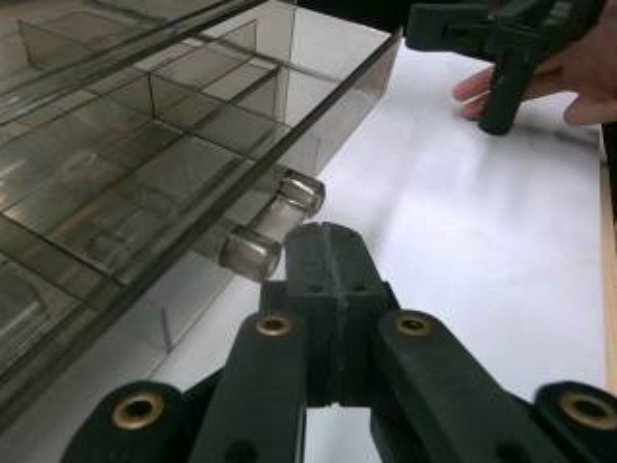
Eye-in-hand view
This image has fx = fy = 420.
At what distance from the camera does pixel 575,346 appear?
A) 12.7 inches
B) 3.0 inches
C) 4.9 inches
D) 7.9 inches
D
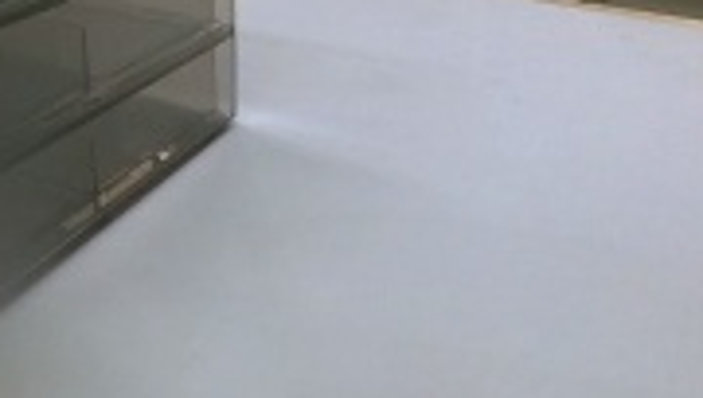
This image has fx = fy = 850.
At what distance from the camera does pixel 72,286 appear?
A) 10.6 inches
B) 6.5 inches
A
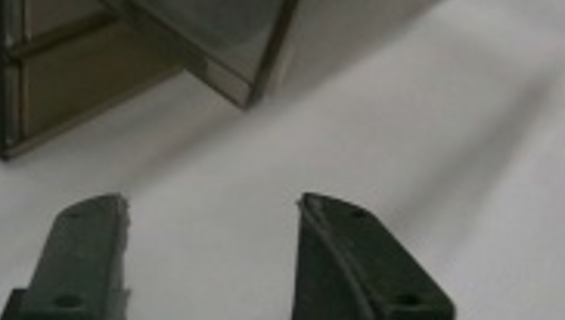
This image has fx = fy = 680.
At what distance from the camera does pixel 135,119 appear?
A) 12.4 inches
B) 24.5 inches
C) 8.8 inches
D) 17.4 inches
C
